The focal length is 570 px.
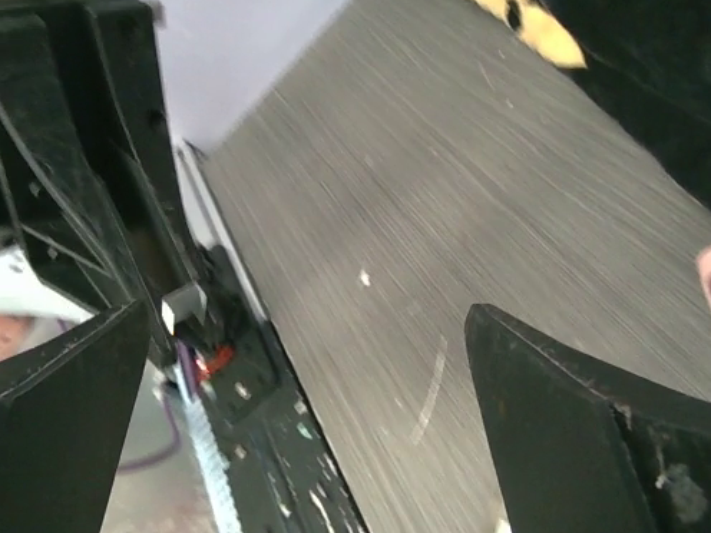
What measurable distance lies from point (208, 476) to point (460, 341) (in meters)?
0.27

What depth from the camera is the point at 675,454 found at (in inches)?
2.70

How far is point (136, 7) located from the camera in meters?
0.18

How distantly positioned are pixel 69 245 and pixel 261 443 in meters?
0.34

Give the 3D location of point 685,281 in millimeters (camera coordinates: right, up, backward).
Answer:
(197, -9, -350)

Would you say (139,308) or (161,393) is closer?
(139,308)

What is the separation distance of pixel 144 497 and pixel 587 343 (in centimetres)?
43.7

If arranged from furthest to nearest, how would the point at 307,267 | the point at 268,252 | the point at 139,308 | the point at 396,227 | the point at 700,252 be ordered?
the point at 268,252 > the point at 307,267 > the point at 396,227 > the point at 700,252 > the point at 139,308

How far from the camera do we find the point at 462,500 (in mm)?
378

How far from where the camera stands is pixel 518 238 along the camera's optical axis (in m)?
0.42

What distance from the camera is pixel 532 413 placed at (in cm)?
11.0

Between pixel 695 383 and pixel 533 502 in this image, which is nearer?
pixel 533 502

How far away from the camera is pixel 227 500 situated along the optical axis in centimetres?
48.6

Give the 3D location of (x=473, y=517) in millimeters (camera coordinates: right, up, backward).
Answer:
(75, -160, -370)

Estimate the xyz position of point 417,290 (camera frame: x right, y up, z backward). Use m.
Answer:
(0.049, -0.018, -0.457)

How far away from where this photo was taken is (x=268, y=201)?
0.61 metres

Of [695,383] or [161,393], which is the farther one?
[161,393]

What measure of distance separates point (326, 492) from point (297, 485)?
1.15 inches

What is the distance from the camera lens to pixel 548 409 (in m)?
0.10

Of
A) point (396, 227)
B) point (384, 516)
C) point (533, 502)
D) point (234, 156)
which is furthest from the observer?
point (234, 156)

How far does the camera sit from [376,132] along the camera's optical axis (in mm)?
549

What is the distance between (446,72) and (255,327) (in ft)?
0.98

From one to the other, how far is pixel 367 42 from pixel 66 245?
0.49 metres
